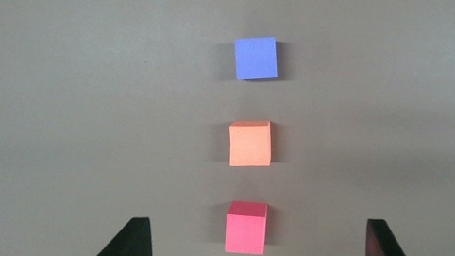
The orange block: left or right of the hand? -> Left.
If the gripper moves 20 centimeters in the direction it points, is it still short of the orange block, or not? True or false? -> True.
